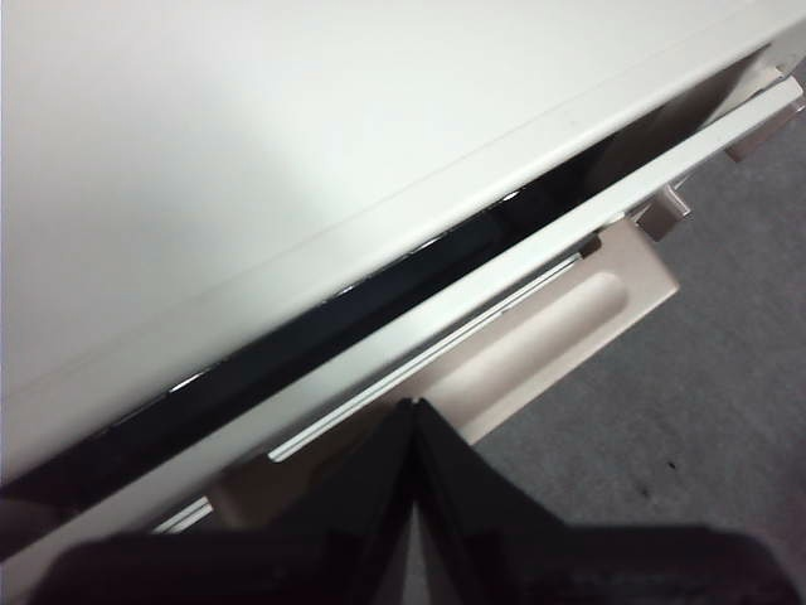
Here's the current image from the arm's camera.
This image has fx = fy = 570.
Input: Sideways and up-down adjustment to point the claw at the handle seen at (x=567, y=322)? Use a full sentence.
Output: Aligning the claw with the handle seen at (x=567, y=322) in the tool frame takes 0.036 meters right and 0.018 meters up.
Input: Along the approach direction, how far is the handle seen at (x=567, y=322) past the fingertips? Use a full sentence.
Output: The fingertips would draw level with the handle seen at (x=567, y=322) after a forward move of 0.023 meters.
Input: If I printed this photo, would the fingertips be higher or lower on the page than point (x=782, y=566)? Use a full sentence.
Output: The fingertips are higher in the photo.
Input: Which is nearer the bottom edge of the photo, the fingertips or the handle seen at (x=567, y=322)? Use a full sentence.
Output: The fingertips are closer to the bottom edge than the handle seen at (x=567, y=322).
